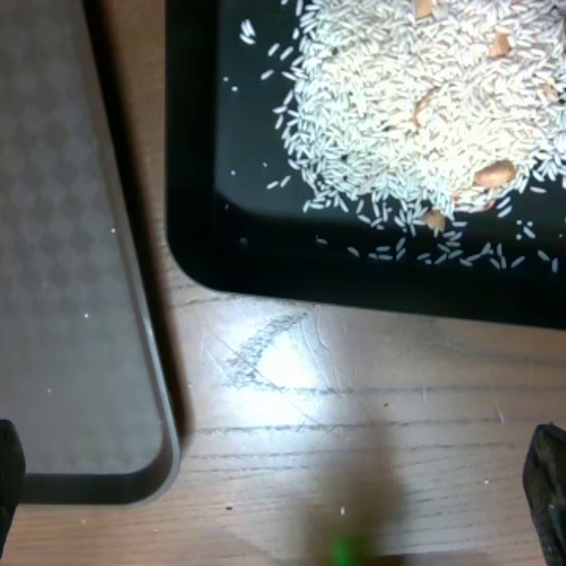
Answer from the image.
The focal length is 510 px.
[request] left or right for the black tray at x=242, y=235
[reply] My answer: left.
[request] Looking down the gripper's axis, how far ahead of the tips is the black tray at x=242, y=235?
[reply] 6.5 inches in the pointing direction.
